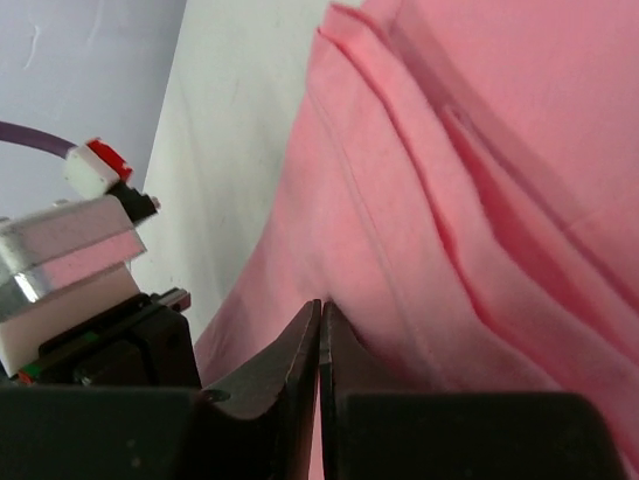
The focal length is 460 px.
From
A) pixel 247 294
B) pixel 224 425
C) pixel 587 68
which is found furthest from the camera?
pixel 247 294

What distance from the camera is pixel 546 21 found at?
107 millimetres

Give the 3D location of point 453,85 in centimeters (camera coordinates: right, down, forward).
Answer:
(3.9, -4.5, 13.2)

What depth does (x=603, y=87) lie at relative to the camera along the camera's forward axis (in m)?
0.09

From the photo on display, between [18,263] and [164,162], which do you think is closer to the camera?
[18,263]

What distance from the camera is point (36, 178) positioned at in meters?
0.67

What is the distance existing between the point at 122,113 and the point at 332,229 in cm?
58.0

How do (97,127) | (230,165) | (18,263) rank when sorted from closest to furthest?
1. (18,263)
2. (230,165)
3. (97,127)

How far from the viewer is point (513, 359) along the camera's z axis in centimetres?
9.2

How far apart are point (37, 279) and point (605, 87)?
160 mm

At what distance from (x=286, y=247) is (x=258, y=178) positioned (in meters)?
0.09

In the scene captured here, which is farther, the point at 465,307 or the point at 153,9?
the point at 153,9

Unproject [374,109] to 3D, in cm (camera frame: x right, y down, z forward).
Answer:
(1.6, -3.8, 13.6)

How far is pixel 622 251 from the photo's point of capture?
8.6cm

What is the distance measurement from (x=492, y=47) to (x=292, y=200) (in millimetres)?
92

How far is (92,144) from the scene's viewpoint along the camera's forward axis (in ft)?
0.55

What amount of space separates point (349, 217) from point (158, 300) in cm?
11.5

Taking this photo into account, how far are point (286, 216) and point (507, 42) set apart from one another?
10.4cm

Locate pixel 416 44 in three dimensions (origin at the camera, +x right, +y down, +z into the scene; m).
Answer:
(0.032, -0.063, 0.150)

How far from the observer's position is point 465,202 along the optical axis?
108 mm

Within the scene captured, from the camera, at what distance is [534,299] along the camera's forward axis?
0.09 m

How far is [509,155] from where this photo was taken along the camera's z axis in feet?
0.37

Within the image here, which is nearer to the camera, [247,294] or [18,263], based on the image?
[18,263]
